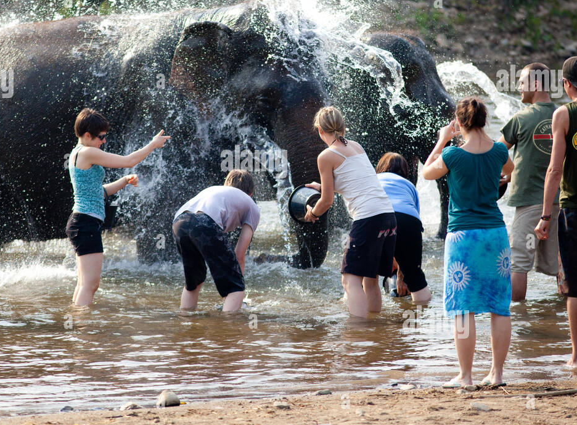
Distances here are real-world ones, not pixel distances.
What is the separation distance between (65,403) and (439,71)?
1031 cm

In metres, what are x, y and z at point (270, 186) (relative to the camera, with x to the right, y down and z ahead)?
(-0.16, -0.24, 9.32)

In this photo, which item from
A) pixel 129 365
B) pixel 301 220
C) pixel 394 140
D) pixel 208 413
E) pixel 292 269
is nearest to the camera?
pixel 208 413

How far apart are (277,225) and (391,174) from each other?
12.2 ft

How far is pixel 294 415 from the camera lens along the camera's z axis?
14.8 ft

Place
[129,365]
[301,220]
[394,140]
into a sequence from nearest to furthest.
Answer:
[129,365]
[301,220]
[394,140]

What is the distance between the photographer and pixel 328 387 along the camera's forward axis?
5.32m

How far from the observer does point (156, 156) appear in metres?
8.54

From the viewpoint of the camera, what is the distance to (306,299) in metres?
7.64

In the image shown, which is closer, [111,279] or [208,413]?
[208,413]

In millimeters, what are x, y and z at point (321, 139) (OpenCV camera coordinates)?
(268, -591, 8120)

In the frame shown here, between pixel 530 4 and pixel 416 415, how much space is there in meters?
23.4

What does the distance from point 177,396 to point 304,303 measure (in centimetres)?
260

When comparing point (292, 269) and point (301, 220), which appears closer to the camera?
point (301, 220)

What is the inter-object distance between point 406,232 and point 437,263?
203 centimetres

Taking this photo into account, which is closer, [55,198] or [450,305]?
[450,305]

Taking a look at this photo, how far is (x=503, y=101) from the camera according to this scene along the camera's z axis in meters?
11.5

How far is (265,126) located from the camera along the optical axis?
333 inches

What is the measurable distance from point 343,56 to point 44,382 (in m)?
4.80

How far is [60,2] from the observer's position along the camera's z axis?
20508 millimetres

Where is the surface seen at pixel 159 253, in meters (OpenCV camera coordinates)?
(-1.11, 0.35, 8.59)

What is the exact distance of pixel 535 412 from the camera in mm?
4530

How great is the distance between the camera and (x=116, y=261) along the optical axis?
9065mm
